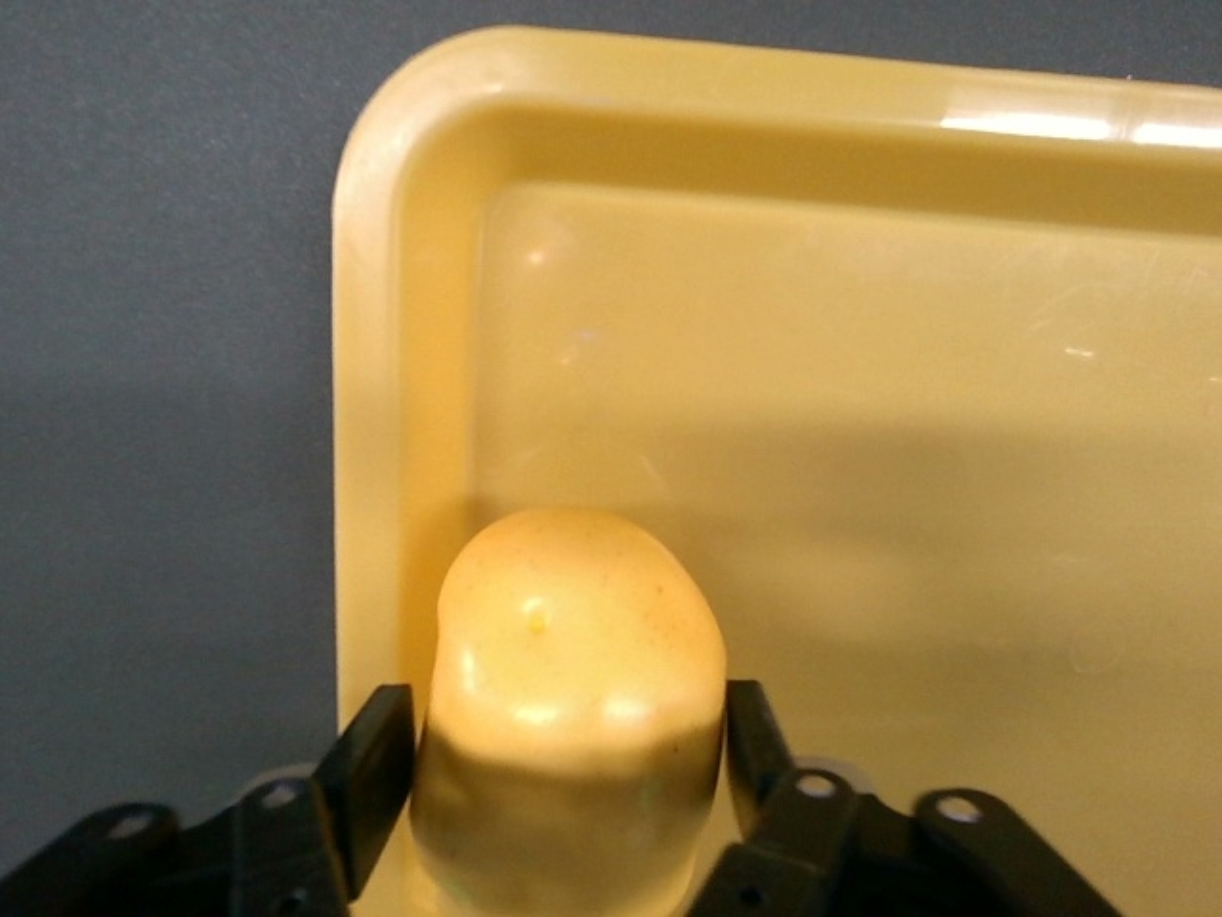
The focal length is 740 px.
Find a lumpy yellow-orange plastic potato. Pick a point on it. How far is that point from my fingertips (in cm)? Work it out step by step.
Where the fingertips would meet: pixel (570, 746), depth ≈ 16.4 cm
Lumpy yellow-orange plastic potato: pixel (568, 690), depth ≈ 13.2 cm
Forward = object depth - fingertip depth = 13.2 - 16.4 = -3.2 cm
Right of the fingertips ≈ 0.2 cm
Down from the fingertips ≈ -2.2 cm
Distance = sqrt(forward^2 + right^2 + down^2) = sqrt((-3.2)^2 + 0.2^2 + (-2.2)^2) = 3.9 cm
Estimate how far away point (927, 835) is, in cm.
10.1
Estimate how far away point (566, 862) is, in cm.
13.2
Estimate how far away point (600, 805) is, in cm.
13.1
